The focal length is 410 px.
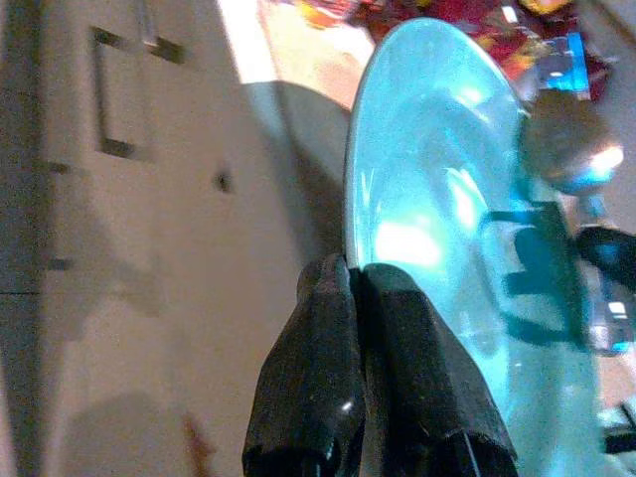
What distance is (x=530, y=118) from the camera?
0.219 meters

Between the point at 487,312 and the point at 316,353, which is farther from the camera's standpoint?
the point at 487,312

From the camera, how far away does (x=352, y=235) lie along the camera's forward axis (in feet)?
0.324

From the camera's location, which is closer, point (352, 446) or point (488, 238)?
point (352, 446)

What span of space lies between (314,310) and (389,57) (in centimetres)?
9.4

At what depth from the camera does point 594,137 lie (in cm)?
20.5

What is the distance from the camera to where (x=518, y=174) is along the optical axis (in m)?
0.226

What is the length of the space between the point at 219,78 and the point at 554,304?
0.238 m

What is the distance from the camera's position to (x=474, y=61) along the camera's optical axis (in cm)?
17.9

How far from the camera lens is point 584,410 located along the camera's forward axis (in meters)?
0.197

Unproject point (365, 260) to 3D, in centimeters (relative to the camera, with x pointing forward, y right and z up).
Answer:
(9.8, 1.1, -0.5)

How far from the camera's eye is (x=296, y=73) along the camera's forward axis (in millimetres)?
269

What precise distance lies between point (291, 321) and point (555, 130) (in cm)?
20.4

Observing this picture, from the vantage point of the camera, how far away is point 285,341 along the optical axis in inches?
2.74

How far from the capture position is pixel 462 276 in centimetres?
18.3

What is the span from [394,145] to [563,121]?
0.378 ft

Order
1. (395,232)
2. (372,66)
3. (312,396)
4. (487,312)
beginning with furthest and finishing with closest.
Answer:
(487,312), (395,232), (372,66), (312,396)

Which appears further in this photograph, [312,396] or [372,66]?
[372,66]

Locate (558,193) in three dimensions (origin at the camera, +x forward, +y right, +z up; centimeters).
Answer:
(22.3, 13.3, 2.7)

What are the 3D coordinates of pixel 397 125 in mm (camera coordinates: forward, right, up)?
(160, 31, 46)

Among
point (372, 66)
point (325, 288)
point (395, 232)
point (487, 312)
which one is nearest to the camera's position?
point (325, 288)

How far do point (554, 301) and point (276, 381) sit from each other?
210 millimetres

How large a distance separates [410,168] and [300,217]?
5.4cm
